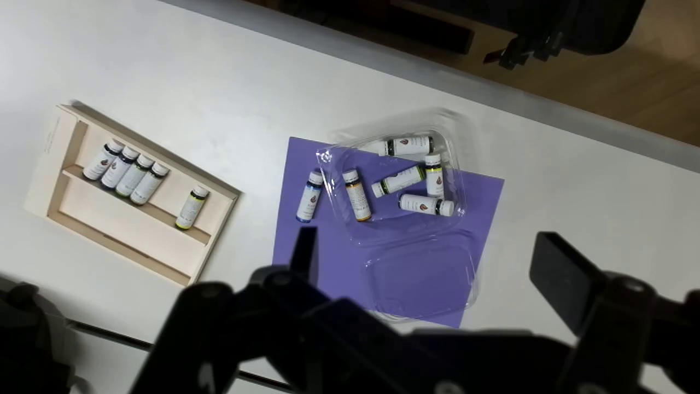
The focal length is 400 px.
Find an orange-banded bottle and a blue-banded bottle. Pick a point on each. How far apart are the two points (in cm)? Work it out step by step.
Orange-banded bottle: pixel (357, 196), depth ≈ 59.6 cm
Blue-banded bottle: pixel (310, 197), depth ≈ 60.0 cm
Gap in the image plane ≈ 7.0 cm
Depth gap = 60.0 − 59.6 = 0.4 cm
Distance = √(gap in the image plane² + depth gap²) = √(7.0² + 0.4²) = 7.0 cm
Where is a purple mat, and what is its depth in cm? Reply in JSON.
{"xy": [339, 262], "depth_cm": 65.0}
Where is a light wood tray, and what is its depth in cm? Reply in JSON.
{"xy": [125, 219], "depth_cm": 64.9}
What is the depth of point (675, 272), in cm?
63.0
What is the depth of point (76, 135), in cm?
60.0
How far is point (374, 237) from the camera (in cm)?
63.0
